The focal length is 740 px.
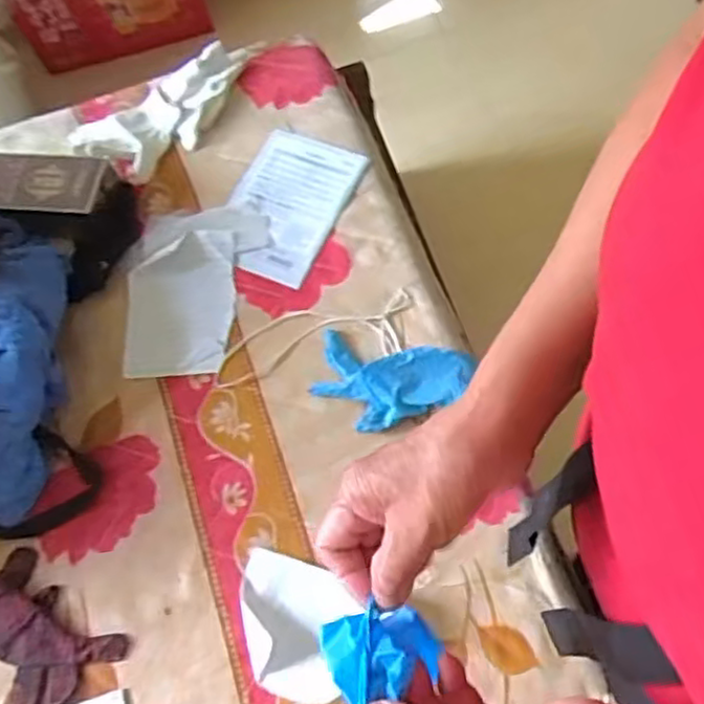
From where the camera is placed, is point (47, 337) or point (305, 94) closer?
point (47, 337)

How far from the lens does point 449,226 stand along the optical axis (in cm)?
165.6

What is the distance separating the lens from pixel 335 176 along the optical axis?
0.978 m

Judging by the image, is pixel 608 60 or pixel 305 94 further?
pixel 608 60

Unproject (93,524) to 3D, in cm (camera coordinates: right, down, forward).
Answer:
(-27.8, 18.7, 83.3)

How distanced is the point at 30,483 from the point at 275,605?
0.300 metres

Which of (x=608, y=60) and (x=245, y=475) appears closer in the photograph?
(x=245, y=475)

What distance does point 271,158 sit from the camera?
995mm

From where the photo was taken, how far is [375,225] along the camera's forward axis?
3.085 ft

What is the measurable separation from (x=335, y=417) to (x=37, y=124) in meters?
0.630

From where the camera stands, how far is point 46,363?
84.2 cm

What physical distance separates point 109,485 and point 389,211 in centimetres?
46.6

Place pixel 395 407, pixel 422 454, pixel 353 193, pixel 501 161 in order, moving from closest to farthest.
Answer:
pixel 422 454, pixel 395 407, pixel 353 193, pixel 501 161

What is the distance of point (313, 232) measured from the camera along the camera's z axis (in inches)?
37.49

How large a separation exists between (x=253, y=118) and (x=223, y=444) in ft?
1.525

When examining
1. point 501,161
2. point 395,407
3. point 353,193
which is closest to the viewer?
point 395,407

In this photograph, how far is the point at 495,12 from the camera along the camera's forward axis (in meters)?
1.711

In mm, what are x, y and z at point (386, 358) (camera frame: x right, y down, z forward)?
(39, 8, 835)

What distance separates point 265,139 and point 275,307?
0.839 ft

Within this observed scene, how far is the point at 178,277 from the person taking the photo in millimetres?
932

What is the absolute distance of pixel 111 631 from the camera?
0.779m

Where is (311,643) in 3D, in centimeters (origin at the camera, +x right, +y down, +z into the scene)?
(-3.9, 28.7, 73.8)

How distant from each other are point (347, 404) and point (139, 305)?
281 millimetres
